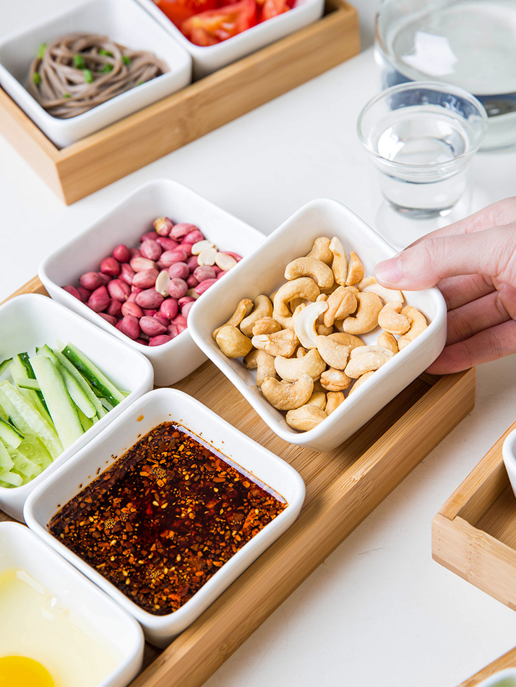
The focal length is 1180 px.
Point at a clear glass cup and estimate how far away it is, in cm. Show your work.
Location: (423, 145)
Opposite edges: (422, 218), (423, 82)
Apparent span = √((423 − 422)² + (218 − 82)²) = 136 px
Actual span ≈ 6.9 cm
Depth = focal length × actual span / apparent span = 1180 × 6.9 / 136 = 59.9 cm
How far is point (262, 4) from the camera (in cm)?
69.5
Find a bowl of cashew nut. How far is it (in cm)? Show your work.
Location: (318, 326)
Opposite edges: (201, 299), (432, 359)
Apparent span = √((432 − 201)² + (359 − 299)²) = 239 px
Actual span ≈ 10.3 cm
Depth = focal length × actual span / apparent span = 1180 × 10.3 / 239 = 50.9 cm
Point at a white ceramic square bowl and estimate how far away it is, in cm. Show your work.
Location: (119, 444)
Opposite edges: (28, 500), (303, 490)
Apparent span = √((303 − 28)² + (500 − 490)²) = 275 px
Actual span ≈ 11.4 cm
Depth = focal length × actual span / apparent span = 1180 × 11.4 / 275 = 48.9 cm
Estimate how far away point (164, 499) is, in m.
0.490
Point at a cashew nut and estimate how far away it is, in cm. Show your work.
Location: (287, 392)
Opposite edges: (263, 394), (312, 390)
Apparent span = √((312 − 263)² + (394 − 390)²) = 49 px
Actual span ≈ 2.1 cm
Depth = focal length × actual span / apparent span = 1180 × 2.1 / 49 = 50.6 cm
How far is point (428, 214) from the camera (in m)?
0.606
